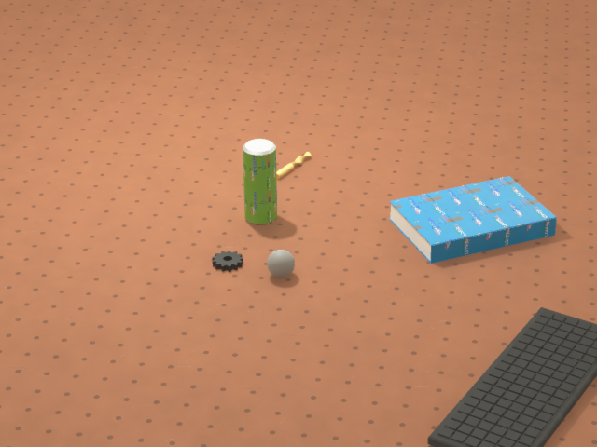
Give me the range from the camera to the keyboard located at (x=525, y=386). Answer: ~2.01 m.
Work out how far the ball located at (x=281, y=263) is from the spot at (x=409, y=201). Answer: ~0.28 m.
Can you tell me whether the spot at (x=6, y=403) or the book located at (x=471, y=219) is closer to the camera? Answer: The spot at (x=6, y=403).
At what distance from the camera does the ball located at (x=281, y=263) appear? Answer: ~2.26 m.
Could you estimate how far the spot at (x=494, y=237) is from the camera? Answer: ~2.34 m.
